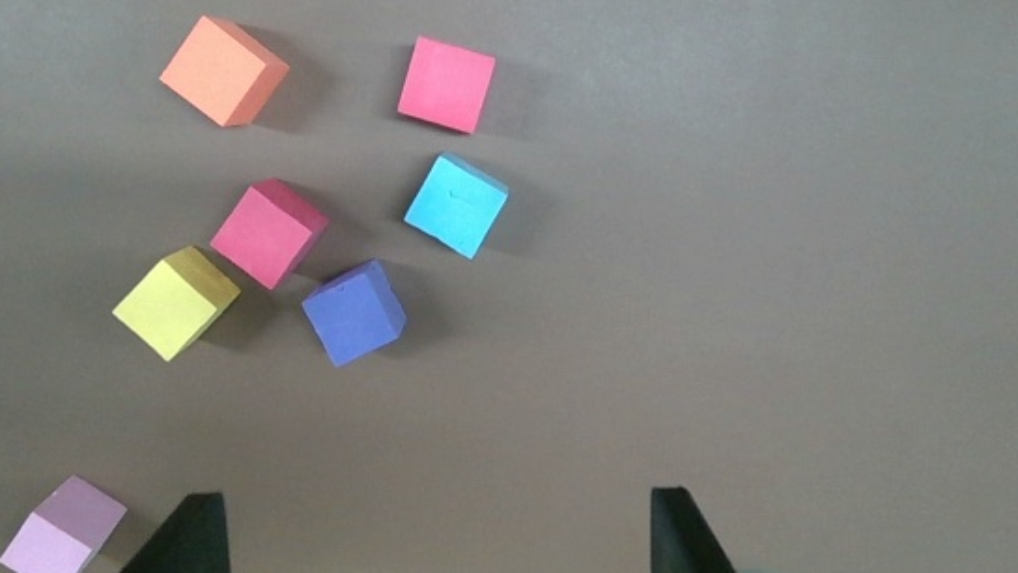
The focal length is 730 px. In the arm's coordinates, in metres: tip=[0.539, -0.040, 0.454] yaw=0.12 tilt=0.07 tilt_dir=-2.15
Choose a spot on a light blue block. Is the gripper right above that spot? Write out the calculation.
Light blue block: at (456, 206)
Spot straight below the gripper: (492, 225)
Error right in the picture ≈ -0.027 m
Error up in the picture ≈ 0.015 m
Picture right, in the arm's axes = (cos(yaw), sin(yaw)) = (cos(0.12), sin(0.12)) = (0.993, 0.120)
Picture up, in the arm's axes = (-sin(yaw), cos(yaw)) = (-0.120, 0.993)
Move = error right × picture right + error up × picture up = -0.027 × (0.993, 0.120) + 0.015 × (-0.120, 0.993) = (-0.029, 0.012) m
Goal = tip + move = (0.539, -0.040) + (-0.029, 0.012) = (0.510, -0.028) m
Distance to move = √((-0.029)² + 0.012²) = 0.031 m
Lined up (within 0.02 m)? 0.031 ≥ 0.02, so no
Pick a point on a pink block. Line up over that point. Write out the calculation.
Pink block: at (269, 232)
Spot straight below the gripper: (492, 225)
Error right in the picture ≈ -0.174 m
Error up in the picture ≈ -0.003 m
Picture right, in the arm's axes = (cos(yaw), sin(yaw)) = (cos(0.12), sin(0.12)) = (0.993, 0.120)
Picture up, in the arm's axes = (-sin(yaw), cos(yaw)) = (-0.120, 0.993)
Move = error right × picture right + error up × picture up = -0.174 × (0.993, 0.120) + (-0.003) × (-0.120, 0.993) = (-0.172, -0.024) m
Goal = tip + move = (0.539, -0.040) + (-0.172, -0.024) = (0.367, -0.064) m
Distance to move = √((-0.172)² + (-0.024)²) = 0.174 m
Lined up already (within 0.02 m)? 0.174 ≥ 0.02, so no
